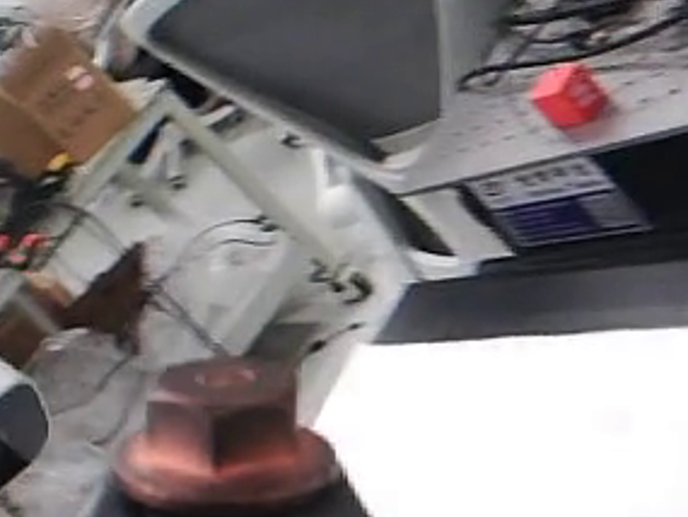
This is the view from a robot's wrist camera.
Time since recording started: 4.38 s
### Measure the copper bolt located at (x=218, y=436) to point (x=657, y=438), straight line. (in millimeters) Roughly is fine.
449 millimetres.

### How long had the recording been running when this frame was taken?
The recording had been running for 4.38 seconds.

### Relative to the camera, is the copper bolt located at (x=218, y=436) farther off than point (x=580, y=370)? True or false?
False.

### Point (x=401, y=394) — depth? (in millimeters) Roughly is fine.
653 millimetres.

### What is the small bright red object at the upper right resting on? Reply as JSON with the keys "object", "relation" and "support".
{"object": "small red object", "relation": "on", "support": "light grey surface with dark holes"}

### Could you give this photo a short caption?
Tilted view of a cluttered workspace

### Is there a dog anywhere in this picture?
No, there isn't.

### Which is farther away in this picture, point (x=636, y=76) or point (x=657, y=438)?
Point (x=636, y=76).

